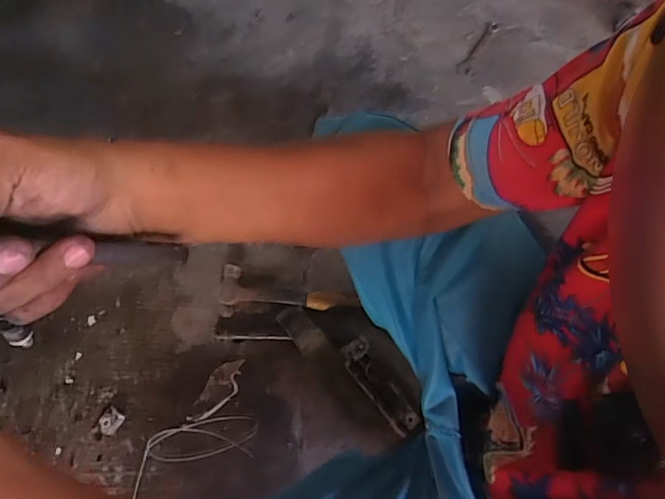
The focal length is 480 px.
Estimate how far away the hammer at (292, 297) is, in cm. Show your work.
Edge pixels: (219, 292), (358, 298)
Actual span across the view ≈ 24.8 cm
Apparent span = √((358 − 219)² + (298 − 292)²) = 139 px
Depth = focal length × actual span ÷ apparent span = 480 × 24.8 ÷ 139 = 85.6 cm
